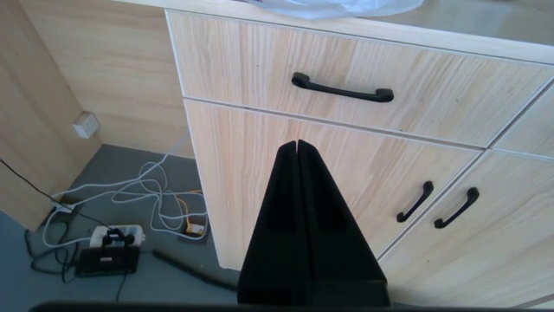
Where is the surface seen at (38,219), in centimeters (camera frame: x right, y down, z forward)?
(-91.0, 20.9, 107.1)

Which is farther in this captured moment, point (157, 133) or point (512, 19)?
point (157, 133)

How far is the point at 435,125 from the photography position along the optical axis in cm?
36.9

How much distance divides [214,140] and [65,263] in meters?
0.940

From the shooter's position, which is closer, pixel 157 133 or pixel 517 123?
pixel 517 123

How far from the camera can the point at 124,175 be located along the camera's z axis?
48.67 inches

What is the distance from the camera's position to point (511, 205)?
0.472m

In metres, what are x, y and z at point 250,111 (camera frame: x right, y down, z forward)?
(-0.043, -0.072, 0.403)

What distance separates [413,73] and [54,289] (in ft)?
4.033

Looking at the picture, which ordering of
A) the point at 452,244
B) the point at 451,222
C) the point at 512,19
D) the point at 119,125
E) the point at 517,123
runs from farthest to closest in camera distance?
the point at 119,125 → the point at 452,244 → the point at 451,222 → the point at 517,123 → the point at 512,19

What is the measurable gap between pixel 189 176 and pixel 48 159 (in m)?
0.506

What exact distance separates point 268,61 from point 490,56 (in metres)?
0.231

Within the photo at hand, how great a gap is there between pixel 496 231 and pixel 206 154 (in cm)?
54.6

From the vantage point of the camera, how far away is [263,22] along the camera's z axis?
31.0cm

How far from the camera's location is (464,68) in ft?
1.004

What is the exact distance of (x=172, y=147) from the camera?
4.180 ft

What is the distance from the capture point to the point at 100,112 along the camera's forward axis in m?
1.168

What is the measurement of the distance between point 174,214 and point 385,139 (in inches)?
38.17

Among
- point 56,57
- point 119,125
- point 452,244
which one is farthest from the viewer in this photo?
point 119,125

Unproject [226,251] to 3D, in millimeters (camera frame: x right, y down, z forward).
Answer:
(-165, 265, 861)

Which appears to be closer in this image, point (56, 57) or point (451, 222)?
point (451, 222)

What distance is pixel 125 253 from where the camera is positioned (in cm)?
102.0

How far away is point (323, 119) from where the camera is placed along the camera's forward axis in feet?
1.292
